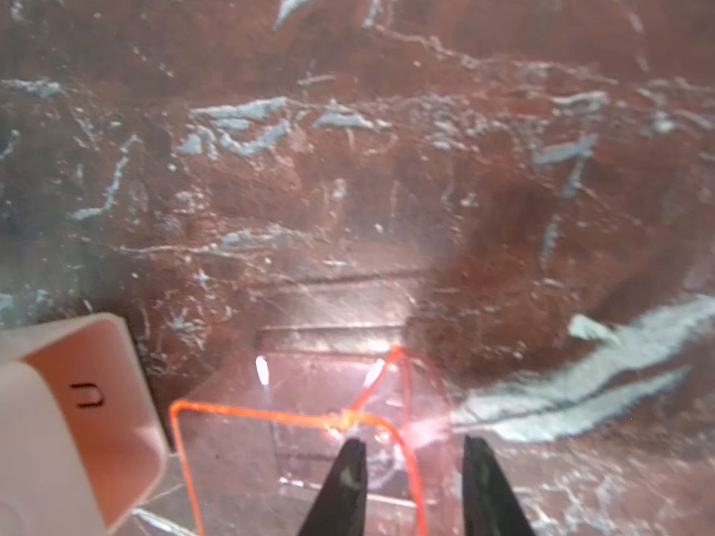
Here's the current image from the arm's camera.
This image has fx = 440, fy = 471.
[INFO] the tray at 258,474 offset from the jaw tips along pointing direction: 2.7 cm
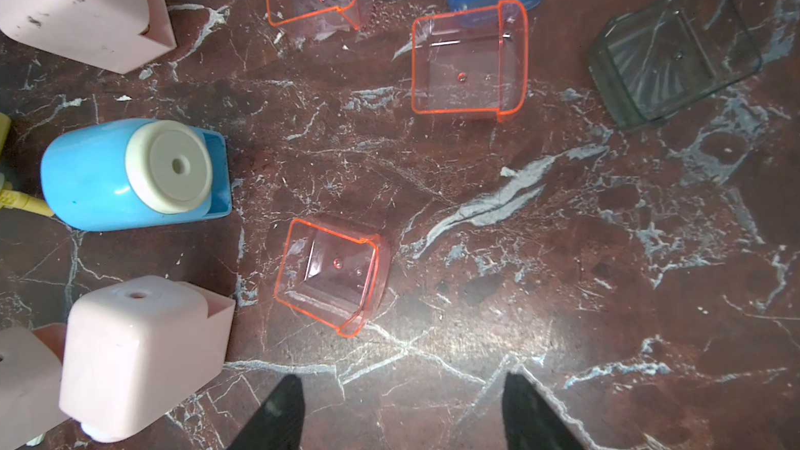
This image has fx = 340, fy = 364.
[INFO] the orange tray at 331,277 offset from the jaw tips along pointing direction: 12.6 cm
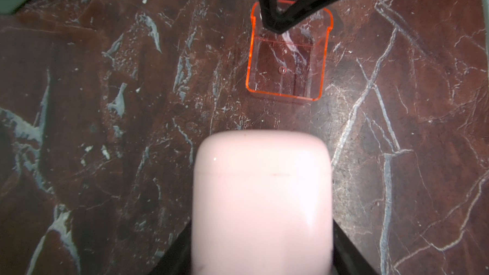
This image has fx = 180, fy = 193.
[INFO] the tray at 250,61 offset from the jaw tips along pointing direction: 9.0 cm
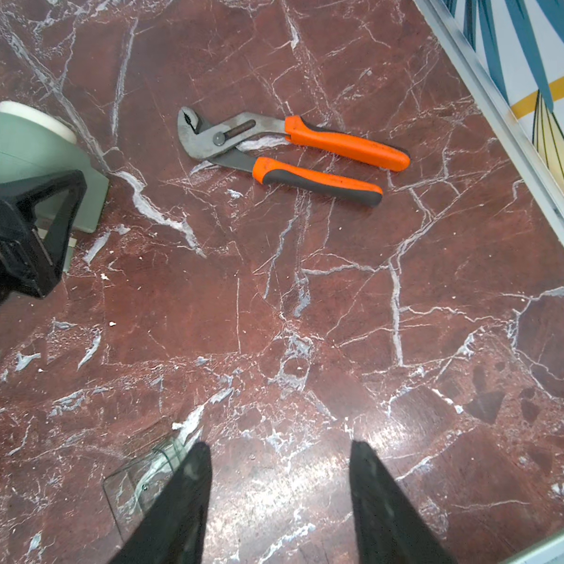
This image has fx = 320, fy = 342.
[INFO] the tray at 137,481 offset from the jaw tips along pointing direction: 10.5 cm
